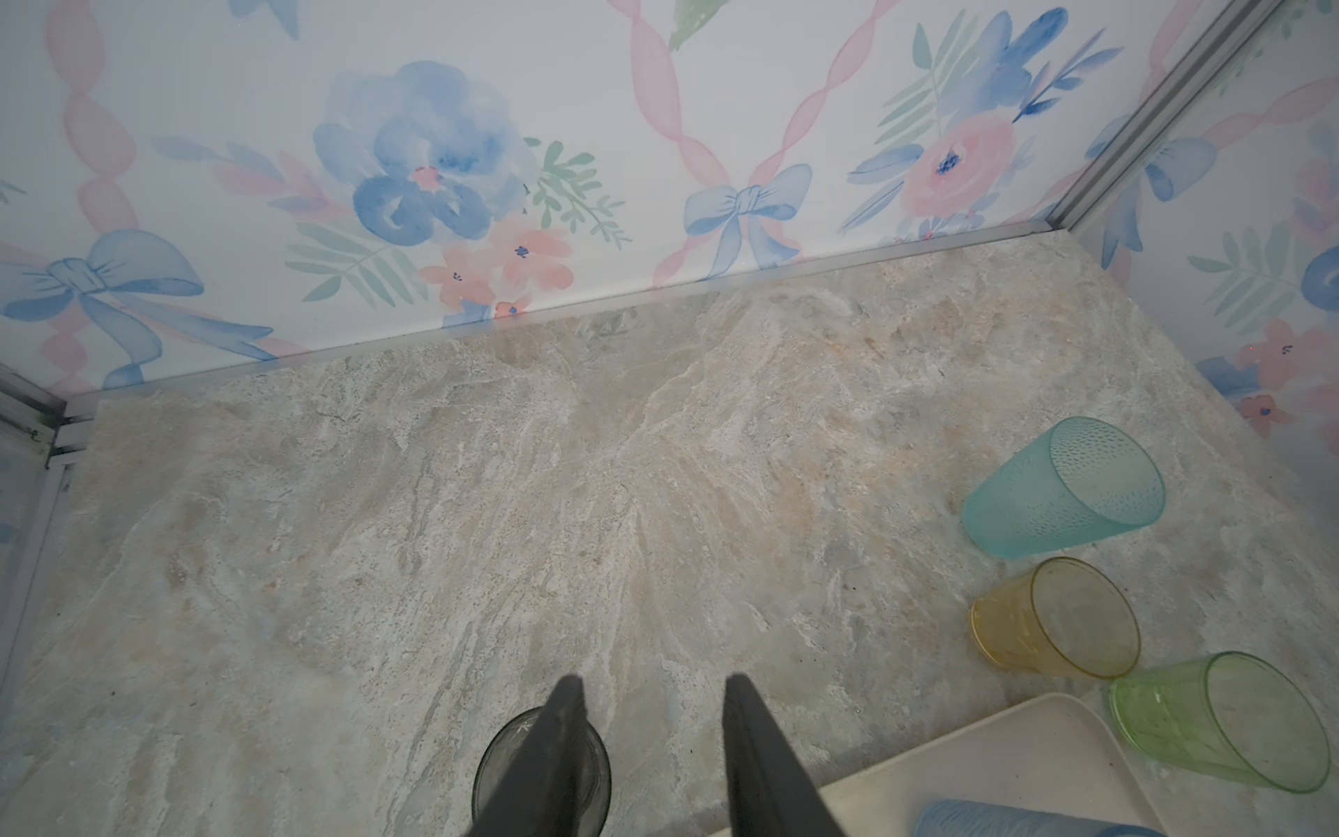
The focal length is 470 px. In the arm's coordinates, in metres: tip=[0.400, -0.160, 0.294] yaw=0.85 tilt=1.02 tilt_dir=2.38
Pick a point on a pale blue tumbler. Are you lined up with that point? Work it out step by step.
Pale blue tumbler: at (1053, 475)
Going straight down, the gripper lands at: (631, 719)
Offset right in the picture ≈ 0.290 m
Offset up in the picture ≈ 0.136 m
Picture right, in the arm's axes = (cos(yaw), sin(yaw)) = (cos(0.85), sin(0.85)) = (0.660, 0.751)
Picture up, in the arm's axes = (-sin(yaw), cos(yaw)) = (-0.751, 0.660)
Move = offset right × picture right + offset up × picture up = 0.290 × (0.660, 0.751) + 0.136 × (-0.751, 0.660) = (0.089, 0.308) m
New position = tip + move = (0.400, -0.160) + (0.089, 0.308) = (0.489, 0.148) m
Distance to move = √(0.089² + 0.308²) = 0.321 m
Lined up (within 0.02 m)? 0.321 ≥ 0.02, so no
